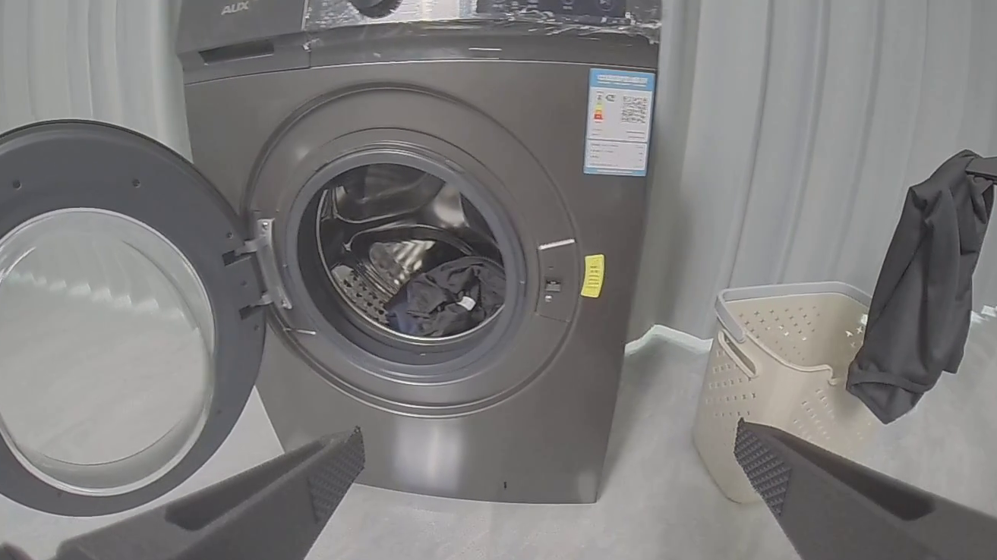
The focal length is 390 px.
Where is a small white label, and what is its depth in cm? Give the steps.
Pixel: (619, 97)
Edges: (615, 174), (623, 70)
Size in the image = √((623 − 615)² + (174 − 70)²) = 104 px
True size ≈ 11.0 cm
Distance from the camera = focal length × true size / size in the image = 390 × 11.0 / 104 = 41.2 cm
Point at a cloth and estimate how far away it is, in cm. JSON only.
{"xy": [447, 299], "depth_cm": 63.8}
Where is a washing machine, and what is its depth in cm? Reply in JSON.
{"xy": [397, 234], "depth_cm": 78.5}
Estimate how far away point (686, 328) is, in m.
1.158
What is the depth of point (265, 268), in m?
0.479
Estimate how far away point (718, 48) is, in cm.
88.8
